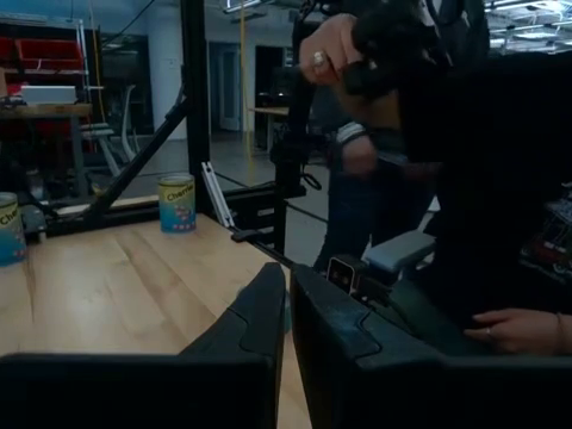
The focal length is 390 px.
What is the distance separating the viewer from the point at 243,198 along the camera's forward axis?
2.782 feet

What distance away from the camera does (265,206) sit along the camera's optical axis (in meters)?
0.883

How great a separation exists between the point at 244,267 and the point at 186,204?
0.191 m

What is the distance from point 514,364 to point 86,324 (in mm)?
463

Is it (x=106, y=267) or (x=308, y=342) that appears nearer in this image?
(x=308, y=342)

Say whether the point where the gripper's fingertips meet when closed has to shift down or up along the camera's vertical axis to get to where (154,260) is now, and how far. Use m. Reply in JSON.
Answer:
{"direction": "down", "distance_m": 0.050}

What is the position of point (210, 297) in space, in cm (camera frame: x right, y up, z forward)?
(-9.7, -10.5, 48.2)

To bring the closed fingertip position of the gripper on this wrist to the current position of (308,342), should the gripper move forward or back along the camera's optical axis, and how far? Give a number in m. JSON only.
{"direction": "back", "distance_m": 0.022}

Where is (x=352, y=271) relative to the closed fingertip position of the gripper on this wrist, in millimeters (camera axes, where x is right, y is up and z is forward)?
(75, -47, 353)

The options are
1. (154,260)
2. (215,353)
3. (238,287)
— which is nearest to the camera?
(215,353)

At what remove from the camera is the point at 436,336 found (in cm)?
42.0

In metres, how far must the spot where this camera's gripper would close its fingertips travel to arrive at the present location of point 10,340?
0.416

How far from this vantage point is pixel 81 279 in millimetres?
513

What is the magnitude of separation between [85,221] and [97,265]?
0.168 metres

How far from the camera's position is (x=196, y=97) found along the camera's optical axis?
28.35 inches

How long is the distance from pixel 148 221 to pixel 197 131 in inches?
7.89

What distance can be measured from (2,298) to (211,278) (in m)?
0.264

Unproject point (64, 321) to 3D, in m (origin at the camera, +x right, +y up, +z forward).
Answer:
(-0.253, -0.122, 0.419)

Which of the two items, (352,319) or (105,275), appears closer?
(352,319)

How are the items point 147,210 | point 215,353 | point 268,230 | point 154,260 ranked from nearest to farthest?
point 215,353 < point 154,260 < point 147,210 < point 268,230

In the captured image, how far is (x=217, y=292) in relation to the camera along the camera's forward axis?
49.6cm

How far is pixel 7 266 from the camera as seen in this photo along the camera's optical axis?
540 millimetres

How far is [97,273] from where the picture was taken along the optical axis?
530 mm

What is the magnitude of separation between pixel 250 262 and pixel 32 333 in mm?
295

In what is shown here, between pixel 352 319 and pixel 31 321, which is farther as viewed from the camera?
pixel 31 321

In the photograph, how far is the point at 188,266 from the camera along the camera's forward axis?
0.566 m

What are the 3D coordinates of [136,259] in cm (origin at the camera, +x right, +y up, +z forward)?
(-23.3, -6.9, 58.2)
